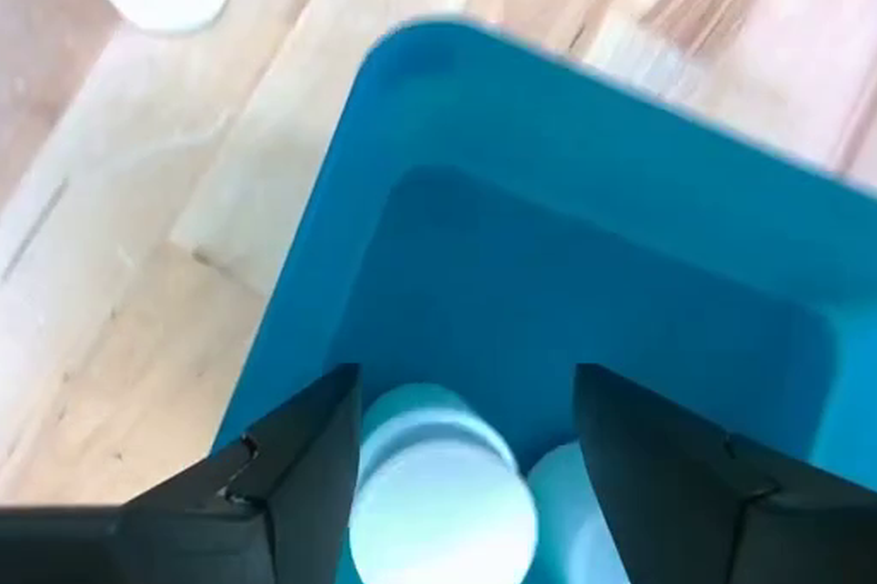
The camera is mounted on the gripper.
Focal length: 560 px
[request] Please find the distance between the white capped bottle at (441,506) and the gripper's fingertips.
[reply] About 2 cm from the white capped bottle at (441,506).
